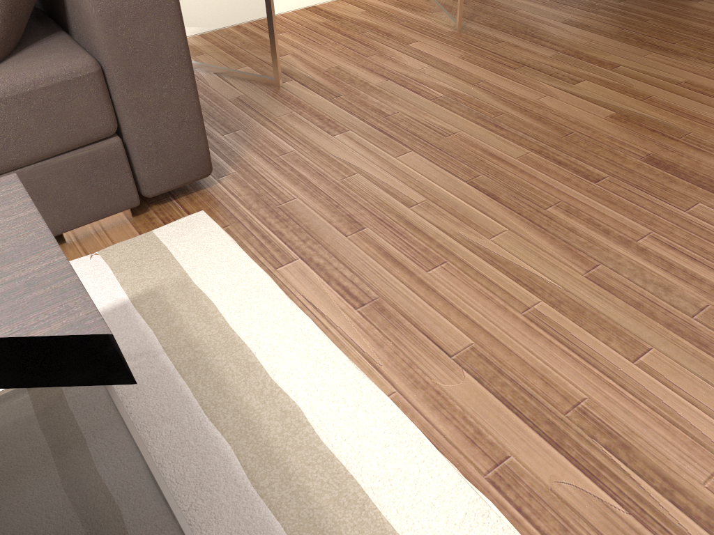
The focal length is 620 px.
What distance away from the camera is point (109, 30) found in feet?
5.56

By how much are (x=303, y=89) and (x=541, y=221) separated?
1348mm

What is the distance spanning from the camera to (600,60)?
9.78 feet

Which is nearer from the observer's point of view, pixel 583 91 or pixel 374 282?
pixel 374 282

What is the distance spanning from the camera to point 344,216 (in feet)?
6.69

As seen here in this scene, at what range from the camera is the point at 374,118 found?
257 cm

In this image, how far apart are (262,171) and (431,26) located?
65.8 inches

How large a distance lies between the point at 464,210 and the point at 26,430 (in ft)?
4.67

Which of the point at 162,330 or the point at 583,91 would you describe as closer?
the point at 162,330

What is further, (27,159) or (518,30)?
(518,30)

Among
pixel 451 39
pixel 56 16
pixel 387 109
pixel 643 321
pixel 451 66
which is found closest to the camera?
pixel 643 321

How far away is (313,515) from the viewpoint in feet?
4.05

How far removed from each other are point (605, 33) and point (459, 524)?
2.89 m

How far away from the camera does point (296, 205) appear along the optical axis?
2.10 metres

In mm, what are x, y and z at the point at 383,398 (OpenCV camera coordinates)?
(63, 307, 1454)

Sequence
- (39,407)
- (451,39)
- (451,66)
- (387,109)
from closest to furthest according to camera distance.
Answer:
(39,407)
(387,109)
(451,66)
(451,39)

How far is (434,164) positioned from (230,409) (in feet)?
4.09

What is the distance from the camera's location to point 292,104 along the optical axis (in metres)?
2.69

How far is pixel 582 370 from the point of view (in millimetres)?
1514

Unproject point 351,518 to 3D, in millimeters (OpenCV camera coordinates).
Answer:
(-10, 499, 1228)

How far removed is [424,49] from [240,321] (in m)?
2.05

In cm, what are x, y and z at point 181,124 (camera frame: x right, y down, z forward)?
(-56, -46, 196)

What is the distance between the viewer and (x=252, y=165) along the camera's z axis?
231 centimetres
